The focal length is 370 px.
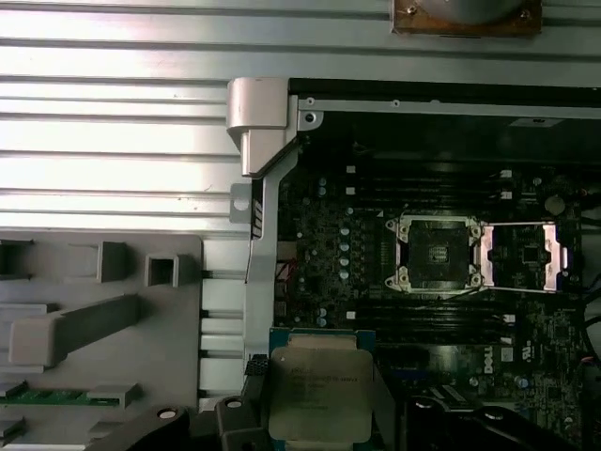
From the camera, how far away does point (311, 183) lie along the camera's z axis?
0.361 metres

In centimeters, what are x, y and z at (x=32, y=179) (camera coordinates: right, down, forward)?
(-27.6, -5.1, 38.3)

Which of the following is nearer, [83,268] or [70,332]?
[70,332]

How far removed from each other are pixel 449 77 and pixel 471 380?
1.005ft

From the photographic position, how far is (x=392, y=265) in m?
0.357

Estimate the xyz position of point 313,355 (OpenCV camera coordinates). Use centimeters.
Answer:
(0.6, 5.2, 15.3)

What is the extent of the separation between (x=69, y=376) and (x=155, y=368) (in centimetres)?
8.6

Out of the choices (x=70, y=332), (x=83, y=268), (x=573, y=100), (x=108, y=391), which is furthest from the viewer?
(x=83, y=268)

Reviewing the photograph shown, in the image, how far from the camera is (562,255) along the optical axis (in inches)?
12.09

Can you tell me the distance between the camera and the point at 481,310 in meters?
0.354

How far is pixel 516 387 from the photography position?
0.353 metres

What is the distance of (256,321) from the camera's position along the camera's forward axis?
207 mm

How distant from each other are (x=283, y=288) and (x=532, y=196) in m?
0.260

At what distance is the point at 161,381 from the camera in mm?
366

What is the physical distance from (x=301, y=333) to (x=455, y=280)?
247 millimetres

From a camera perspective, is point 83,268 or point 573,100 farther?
point 83,268

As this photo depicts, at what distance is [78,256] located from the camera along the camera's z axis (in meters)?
0.373

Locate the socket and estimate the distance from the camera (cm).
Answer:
[434, 251], 35.7 cm
